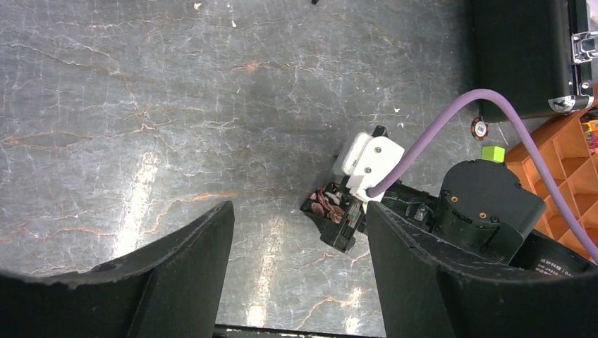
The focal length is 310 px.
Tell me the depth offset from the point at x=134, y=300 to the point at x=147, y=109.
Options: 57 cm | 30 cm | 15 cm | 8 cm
30 cm
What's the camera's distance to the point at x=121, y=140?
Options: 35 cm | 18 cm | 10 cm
35 cm
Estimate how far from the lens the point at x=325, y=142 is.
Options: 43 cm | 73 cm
43 cm
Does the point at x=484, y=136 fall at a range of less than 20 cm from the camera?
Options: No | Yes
No
